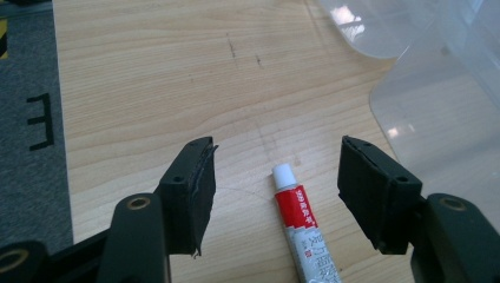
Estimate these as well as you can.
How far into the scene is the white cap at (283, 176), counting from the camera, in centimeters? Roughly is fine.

About 18 centimeters.

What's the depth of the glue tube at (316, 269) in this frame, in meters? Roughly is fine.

That's 0.16 meters.

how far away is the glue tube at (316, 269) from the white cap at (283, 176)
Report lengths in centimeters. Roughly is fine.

It comes to 6 centimeters.

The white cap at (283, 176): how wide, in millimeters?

About 13 millimeters, judging by the image.

